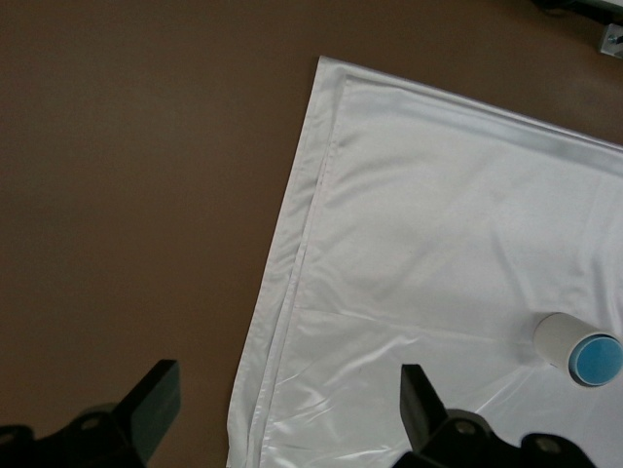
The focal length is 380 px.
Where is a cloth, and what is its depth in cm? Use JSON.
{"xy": [446, 218], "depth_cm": 58.8}
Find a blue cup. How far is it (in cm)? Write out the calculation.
Position in the image: (596, 361)
Edges: (595, 334), (595, 385)
Apparent span = 385 − 334 = 51 px
Physical span ≈ 7.8 cm
Distance = focal length × physical span ÷ apparent span = 380 × 7.8 ÷ 51 = 58.1 cm
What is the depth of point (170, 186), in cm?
55.3
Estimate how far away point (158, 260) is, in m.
0.570
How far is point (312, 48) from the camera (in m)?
0.532
